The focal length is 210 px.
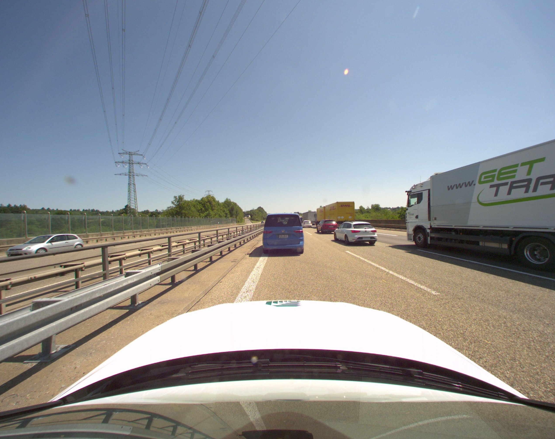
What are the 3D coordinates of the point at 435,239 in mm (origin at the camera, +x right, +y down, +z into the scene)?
(7784, 983, 10384)

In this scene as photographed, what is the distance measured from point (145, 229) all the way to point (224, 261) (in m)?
36.8

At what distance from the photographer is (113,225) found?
30413mm

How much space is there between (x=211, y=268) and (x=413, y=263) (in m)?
6.68

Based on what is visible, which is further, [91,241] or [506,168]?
[91,241]

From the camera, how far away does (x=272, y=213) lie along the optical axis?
9626 mm

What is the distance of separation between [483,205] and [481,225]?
28.7 inches

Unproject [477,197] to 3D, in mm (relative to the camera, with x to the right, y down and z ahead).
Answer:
(7596, -832, 7988)

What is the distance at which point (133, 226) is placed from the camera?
35.0m

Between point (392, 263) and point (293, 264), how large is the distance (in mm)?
3399

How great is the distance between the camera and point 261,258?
343 inches

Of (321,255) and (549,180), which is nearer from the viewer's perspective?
(549,180)

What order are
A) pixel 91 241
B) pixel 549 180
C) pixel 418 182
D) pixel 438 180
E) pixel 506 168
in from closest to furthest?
1. pixel 549 180
2. pixel 506 168
3. pixel 438 180
4. pixel 418 182
5. pixel 91 241

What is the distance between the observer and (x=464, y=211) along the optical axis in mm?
8448

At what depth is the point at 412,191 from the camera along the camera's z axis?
474 inches

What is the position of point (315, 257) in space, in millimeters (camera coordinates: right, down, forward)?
(1512, 1525, 8540)

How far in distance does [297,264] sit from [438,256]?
232 inches

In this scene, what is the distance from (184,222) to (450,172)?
53065 mm

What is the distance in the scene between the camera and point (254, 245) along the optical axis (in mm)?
12956

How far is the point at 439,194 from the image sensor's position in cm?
990

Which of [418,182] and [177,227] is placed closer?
[418,182]

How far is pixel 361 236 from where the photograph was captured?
12.2 meters

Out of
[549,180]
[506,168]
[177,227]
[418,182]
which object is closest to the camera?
[549,180]
